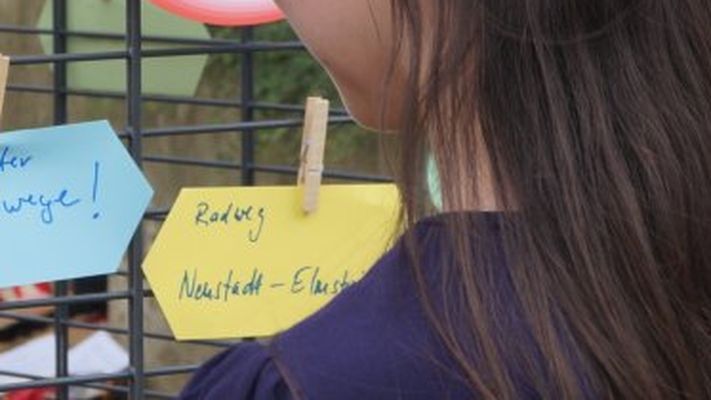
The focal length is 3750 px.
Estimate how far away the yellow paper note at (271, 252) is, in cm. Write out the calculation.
Edge pixels: (144, 258), (388, 248)
Real span ≈ 15.8 cm
Span in the image = √((388 − 144)² + (258 − 248)²) = 244 px
Distance from the camera = focal length × real span / span in the image = 3750 × 15.8 / 244 = 242.8 cm
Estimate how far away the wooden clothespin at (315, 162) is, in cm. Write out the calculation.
Edge pixels: (318, 95), (306, 214)
Real span ≈ 7.7 cm
Span in the image = √((318 − 306)² + (214 − 95)²) = 120 px
Distance from the camera = focal length × real span / span in the image = 3750 × 7.7 / 120 = 240.6 cm
